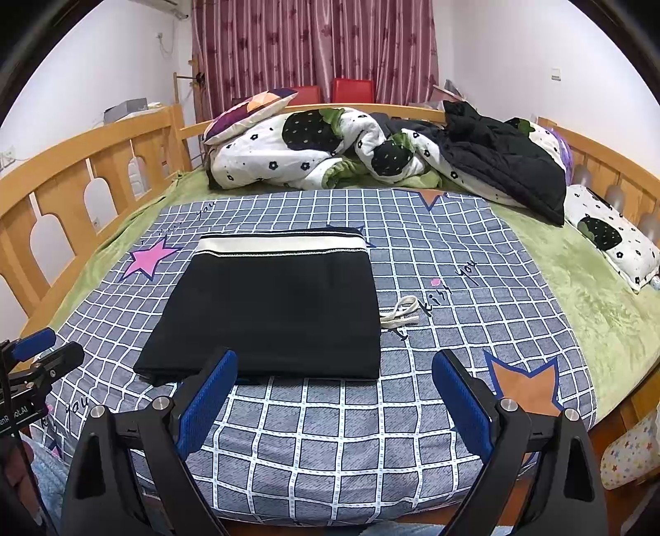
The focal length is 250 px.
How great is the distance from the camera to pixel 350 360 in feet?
0.901

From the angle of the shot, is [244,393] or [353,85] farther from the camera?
[353,85]

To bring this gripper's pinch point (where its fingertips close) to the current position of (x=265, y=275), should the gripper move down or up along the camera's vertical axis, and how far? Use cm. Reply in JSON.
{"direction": "up", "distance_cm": 4.5}

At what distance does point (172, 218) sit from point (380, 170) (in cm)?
65.1

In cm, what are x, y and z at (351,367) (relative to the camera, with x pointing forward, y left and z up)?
(27.1, -1.9, -9.6)

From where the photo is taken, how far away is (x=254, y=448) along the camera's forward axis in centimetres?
20.7

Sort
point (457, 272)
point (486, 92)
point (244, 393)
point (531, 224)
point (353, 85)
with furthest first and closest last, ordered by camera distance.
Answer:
point (353, 85) > point (486, 92) > point (531, 224) > point (457, 272) > point (244, 393)

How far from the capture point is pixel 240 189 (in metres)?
0.787

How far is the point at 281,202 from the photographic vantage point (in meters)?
0.650

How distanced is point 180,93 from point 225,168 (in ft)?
6.416

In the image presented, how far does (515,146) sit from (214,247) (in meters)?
0.988

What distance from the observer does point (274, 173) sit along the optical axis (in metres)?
0.680

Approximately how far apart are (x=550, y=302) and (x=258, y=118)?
36.72 inches

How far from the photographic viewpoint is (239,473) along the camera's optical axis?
186mm

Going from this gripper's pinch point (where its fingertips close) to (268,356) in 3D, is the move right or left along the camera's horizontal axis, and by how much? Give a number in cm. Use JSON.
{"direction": "left", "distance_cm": 7.5}

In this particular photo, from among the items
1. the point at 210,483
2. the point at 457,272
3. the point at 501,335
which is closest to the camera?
the point at 210,483

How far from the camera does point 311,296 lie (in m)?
0.328

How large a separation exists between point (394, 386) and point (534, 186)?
0.785 meters

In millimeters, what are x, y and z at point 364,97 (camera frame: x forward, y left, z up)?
(1762, -253, 1575)

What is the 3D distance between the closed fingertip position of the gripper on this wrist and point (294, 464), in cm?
16.4

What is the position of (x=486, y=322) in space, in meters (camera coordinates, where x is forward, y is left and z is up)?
(0.334, -0.231, -0.062)

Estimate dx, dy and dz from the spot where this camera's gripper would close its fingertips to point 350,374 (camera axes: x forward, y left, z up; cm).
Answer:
(14.0, -1.7, -6.7)

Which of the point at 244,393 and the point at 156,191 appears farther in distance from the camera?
the point at 156,191

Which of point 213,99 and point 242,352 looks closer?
point 242,352

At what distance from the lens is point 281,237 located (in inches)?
16.07

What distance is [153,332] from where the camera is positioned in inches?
11.76

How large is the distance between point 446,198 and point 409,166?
20.4cm
